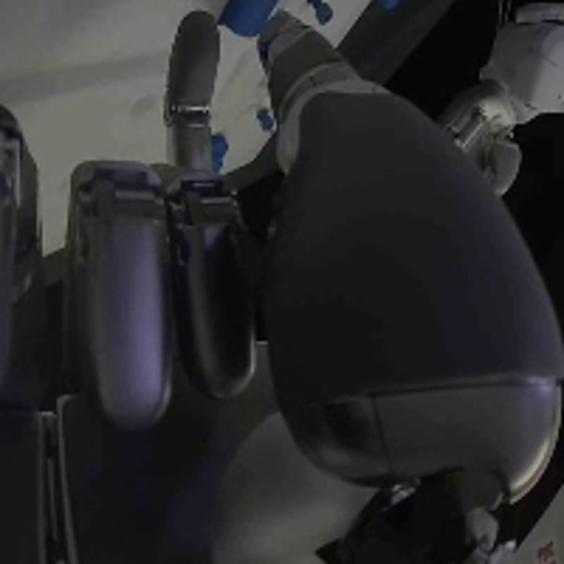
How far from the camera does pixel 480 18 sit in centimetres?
86.1

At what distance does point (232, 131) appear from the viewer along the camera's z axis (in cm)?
37.8

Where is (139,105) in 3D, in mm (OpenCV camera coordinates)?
(-88, -83, 211)

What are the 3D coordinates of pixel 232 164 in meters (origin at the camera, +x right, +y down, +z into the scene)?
(-0.063, -0.118, 0.470)

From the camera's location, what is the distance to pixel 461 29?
34.20 inches

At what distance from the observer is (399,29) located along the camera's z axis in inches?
19.27

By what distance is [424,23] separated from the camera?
1.861 ft

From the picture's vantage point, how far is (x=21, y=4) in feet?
0.363

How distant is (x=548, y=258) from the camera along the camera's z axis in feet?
2.620

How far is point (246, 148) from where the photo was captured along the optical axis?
45.6 cm

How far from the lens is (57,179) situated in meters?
0.212
